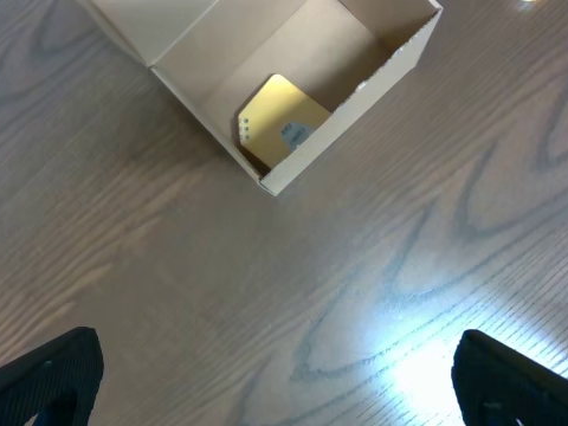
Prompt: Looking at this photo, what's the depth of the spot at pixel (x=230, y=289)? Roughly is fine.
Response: 39 cm

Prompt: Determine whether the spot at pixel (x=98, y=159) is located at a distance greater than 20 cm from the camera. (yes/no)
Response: yes

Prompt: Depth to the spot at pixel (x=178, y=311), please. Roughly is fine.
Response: 40 cm

